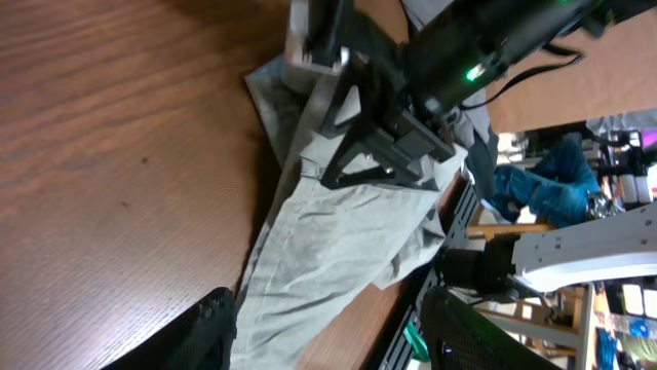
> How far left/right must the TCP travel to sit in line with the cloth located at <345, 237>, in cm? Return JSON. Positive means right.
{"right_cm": 1.5}
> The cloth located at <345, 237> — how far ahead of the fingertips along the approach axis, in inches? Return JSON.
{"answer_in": 8.6}
